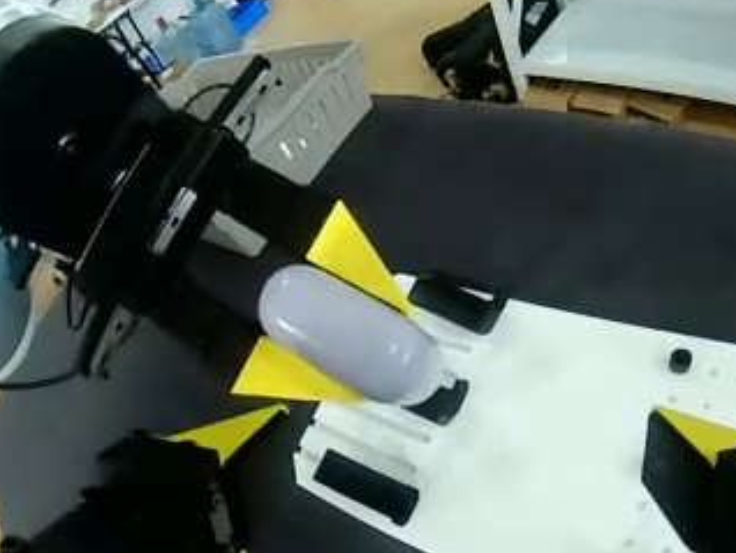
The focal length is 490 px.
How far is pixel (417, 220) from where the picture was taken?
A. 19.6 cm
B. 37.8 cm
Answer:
B. 37.8 cm
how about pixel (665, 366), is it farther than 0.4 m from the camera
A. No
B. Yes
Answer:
A. No
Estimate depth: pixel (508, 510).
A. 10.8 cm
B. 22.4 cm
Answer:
B. 22.4 cm
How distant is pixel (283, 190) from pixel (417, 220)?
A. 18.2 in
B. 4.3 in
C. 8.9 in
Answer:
C. 8.9 in
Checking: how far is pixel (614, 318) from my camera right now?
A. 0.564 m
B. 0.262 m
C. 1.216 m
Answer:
B. 0.262 m
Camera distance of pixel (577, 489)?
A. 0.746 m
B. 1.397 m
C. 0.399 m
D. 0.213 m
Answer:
D. 0.213 m
